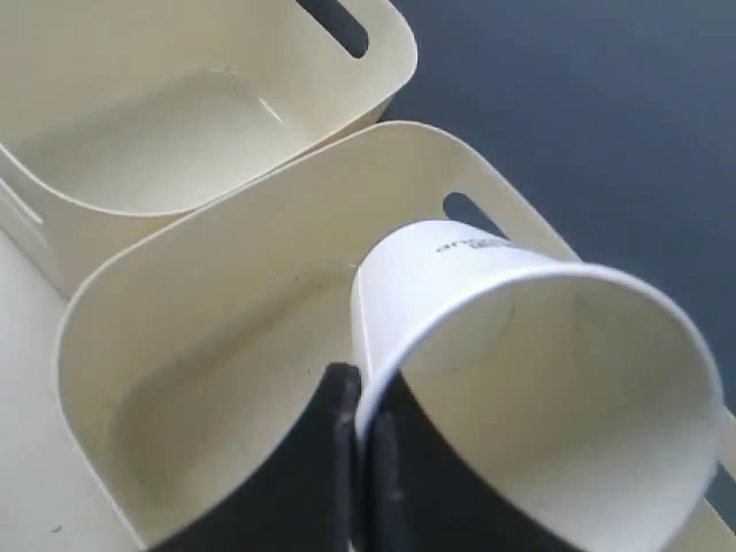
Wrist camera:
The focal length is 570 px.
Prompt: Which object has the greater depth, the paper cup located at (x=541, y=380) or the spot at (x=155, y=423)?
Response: the spot at (x=155, y=423)

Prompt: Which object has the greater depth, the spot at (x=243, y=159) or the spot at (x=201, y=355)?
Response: the spot at (x=243, y=159)

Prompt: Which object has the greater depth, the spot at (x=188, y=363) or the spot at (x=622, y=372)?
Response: the spot at (x=188, y=363)

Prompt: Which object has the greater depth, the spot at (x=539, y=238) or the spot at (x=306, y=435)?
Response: the spot at (x=539, y=238)

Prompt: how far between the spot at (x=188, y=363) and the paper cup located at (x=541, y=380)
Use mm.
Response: 242 mm

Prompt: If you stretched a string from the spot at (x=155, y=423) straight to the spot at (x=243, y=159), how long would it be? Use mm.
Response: 201 mm

